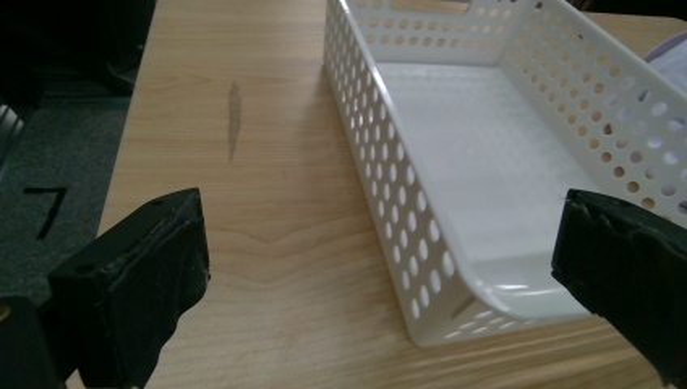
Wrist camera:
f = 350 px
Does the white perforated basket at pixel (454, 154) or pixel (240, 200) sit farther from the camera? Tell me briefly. the white perforated basket at pixel (454, 154)
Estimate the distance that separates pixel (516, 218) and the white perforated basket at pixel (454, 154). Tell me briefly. ~0.07 m
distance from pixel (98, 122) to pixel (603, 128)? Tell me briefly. 1.33 m
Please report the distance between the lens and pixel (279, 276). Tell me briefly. 0.19 m.
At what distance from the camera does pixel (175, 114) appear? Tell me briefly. Its depth is about 0.26 m.
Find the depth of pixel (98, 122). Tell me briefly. That's 1.13 m.
